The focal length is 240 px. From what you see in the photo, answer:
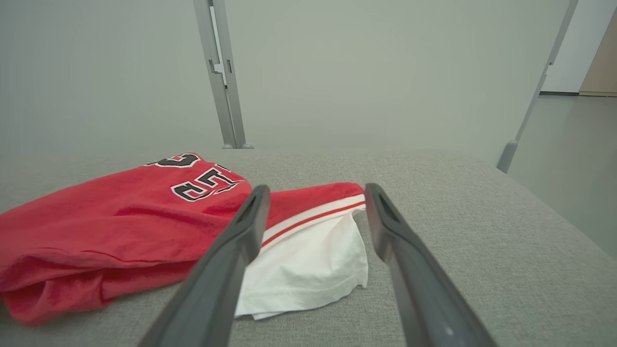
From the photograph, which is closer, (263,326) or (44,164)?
(263,326)

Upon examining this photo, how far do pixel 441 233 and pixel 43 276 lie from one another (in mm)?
361

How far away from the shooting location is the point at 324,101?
29.49 inches

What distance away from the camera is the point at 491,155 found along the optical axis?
2.822 feet

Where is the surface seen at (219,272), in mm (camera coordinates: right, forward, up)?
(-25, 68, -28)

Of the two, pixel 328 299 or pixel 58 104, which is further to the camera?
pixel 58 104

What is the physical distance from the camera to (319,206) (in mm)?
249

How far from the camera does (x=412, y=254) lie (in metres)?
0.07

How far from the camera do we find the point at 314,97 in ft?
2.44

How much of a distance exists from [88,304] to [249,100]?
0.66m

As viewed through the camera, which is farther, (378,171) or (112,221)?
(378,171)

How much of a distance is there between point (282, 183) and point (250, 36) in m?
0.52

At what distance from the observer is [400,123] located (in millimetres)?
790

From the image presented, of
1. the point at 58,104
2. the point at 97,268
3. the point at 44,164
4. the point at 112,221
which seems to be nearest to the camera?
the point at 97,268

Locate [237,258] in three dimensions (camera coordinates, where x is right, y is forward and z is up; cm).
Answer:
(-2.2, 7.5, -2.7)

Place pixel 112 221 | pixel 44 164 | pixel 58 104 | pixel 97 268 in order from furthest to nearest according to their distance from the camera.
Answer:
pixel 58 104 → pixel 44 164 → pixel 112 221 → pixel 97 268

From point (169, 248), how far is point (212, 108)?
2.134 feet

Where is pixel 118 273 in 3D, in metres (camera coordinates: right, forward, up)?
(-0.155, 0.191, -0.081)

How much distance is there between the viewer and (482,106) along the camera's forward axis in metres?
0.77

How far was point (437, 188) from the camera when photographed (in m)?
0.35

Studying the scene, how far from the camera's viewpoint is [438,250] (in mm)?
247

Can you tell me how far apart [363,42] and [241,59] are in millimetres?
352
